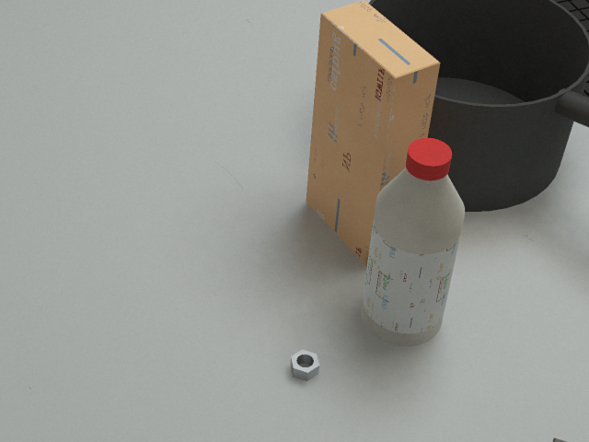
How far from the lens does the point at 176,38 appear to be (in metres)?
1.131

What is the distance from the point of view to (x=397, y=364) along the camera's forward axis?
83.2 centimetres

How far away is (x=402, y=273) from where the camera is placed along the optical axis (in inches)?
31.26

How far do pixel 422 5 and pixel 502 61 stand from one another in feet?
0.321

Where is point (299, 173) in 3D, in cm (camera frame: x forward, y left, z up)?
(98.6, -0.4, 4.2)

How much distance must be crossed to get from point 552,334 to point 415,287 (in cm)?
13.4

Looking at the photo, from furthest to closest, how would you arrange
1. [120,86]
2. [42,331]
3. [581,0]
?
[581,0] > [120,86] > [42,331]

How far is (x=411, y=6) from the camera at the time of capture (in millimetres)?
1032

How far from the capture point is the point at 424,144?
2.500 feet

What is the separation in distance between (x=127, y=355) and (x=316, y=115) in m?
0.240

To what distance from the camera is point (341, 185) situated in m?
0.894

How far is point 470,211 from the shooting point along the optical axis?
3.151ft

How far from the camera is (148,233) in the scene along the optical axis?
0.921 meters

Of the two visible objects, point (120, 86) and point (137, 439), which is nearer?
point (137, 439)

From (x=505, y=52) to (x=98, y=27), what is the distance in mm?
409

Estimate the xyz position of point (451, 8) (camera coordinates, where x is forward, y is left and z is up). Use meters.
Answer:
(1.046, -0.147, 0.199)

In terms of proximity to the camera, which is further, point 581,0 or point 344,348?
point 581,0

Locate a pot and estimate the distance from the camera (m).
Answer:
(500, 71), 1.077 m

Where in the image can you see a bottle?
[413, 248]
